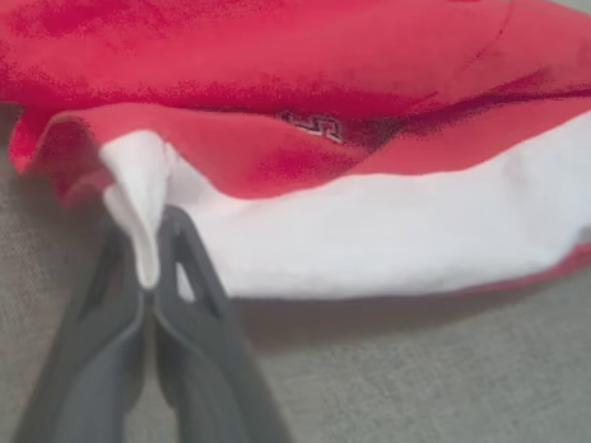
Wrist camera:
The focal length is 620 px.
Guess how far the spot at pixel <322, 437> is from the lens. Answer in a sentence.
The range from the camera to the spot at pixel <322, 437> is 0.148 m.
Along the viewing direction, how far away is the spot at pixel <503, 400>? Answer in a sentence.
From the lens, the spot at pixel <503, 400> is about 0.179 m away.
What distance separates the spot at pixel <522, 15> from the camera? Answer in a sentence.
The estimated depth of the spot at pixel <522, 15> from the camera is 0.188 m.
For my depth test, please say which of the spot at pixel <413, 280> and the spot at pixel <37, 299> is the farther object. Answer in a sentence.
Between the spot at pixel <413, 280> and the spot at pixel <37, 299>, the greater distance from the camera belongs to the spot at pixel <413, 280>.
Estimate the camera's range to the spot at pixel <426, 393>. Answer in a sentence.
The spot at pixel <426, 393> lies at roughly 0.168 m from the camera.
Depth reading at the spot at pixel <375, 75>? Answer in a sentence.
The spot at pixel <375, 75> sits 0.163 m from the camera.
